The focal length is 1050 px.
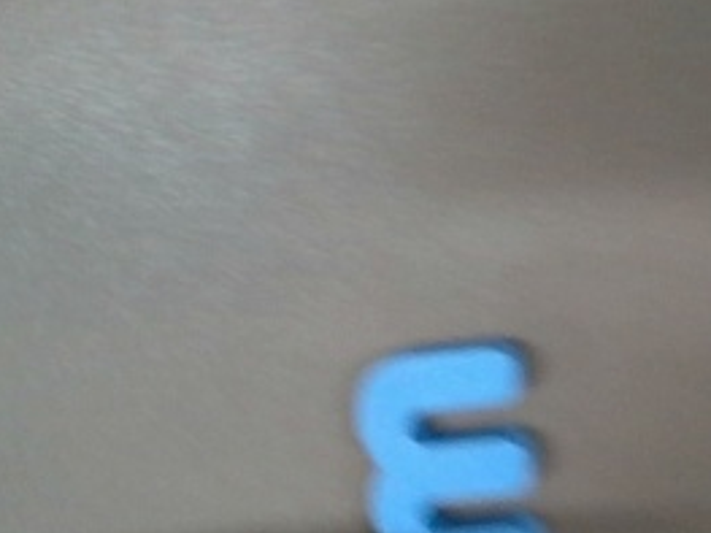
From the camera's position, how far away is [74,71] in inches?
6.71

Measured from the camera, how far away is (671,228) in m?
0.152

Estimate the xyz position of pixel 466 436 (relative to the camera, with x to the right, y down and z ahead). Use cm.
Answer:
(1.7, 2.7, 16.2)

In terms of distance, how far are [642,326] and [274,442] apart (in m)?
0.062

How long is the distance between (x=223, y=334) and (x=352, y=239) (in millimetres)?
26

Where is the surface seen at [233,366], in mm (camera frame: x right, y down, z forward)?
(-19, 16, 172)

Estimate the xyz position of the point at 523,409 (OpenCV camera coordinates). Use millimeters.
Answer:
(26, 22, 162)

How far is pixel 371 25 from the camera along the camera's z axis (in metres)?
0.158

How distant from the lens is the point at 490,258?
0.160 meters

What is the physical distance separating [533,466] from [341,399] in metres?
0.032

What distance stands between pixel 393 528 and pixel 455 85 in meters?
0.069

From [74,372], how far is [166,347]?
17mm

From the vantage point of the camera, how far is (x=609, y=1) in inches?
5.88

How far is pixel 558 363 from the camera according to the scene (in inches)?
6.28

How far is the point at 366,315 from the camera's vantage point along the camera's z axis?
166mm

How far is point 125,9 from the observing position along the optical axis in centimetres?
16.7

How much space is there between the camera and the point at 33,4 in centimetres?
17.0

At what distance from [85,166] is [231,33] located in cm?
3.2
